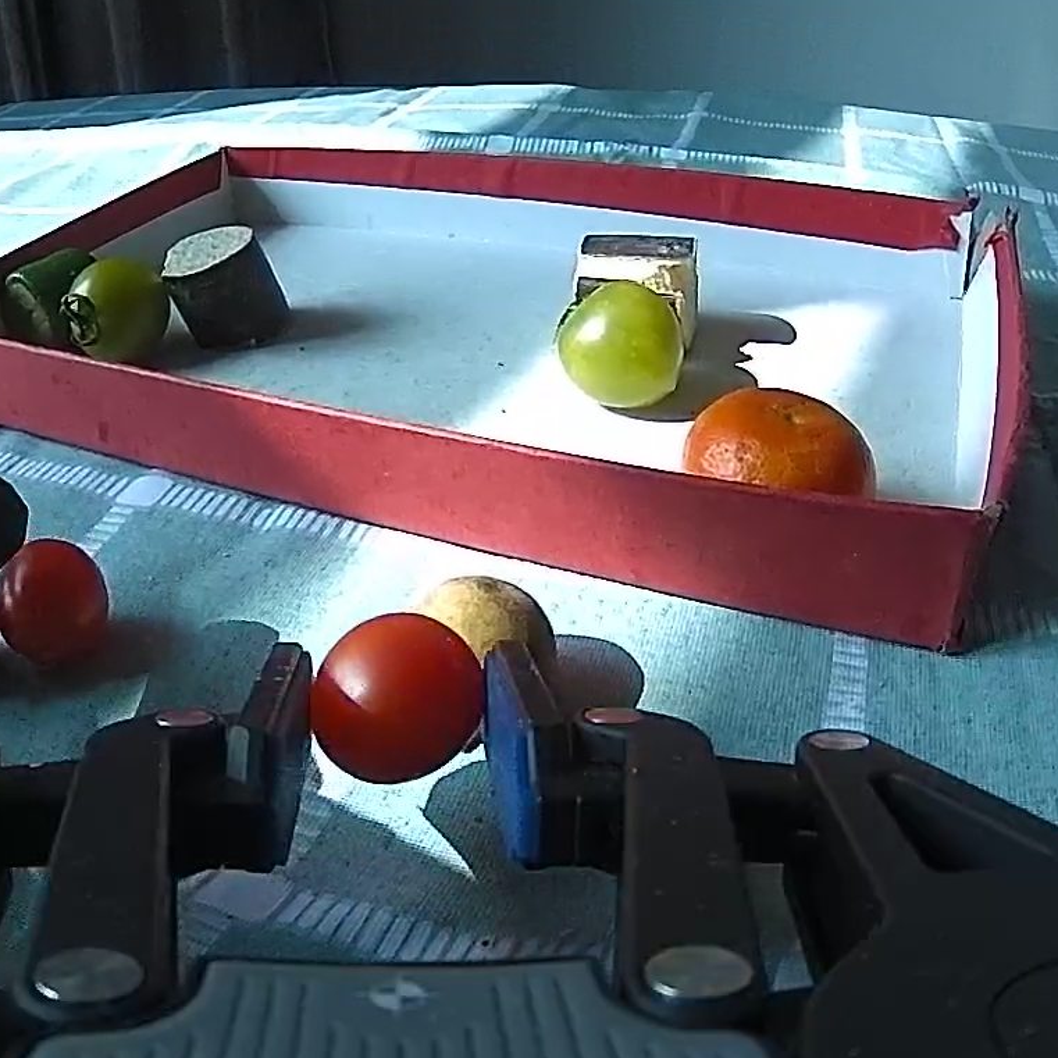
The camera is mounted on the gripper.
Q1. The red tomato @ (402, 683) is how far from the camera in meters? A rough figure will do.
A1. The red tomato @ (402, 683) sits 0.13 metres from the camera.

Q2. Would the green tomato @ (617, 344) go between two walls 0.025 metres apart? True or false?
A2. False

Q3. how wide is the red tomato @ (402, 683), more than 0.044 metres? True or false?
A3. False

